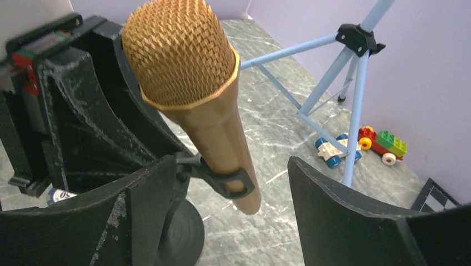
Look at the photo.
Prompt: Moving sideways, through which edge could the light-blue music stand at pixel column 354, row 35 leave the frame after the shorter trip: left or right?
Response: right

Prompt: In standard image coordinates, is the x value of the light-blue music stand at pixel column 354, row 35 greater than half the image width?
Response: yes

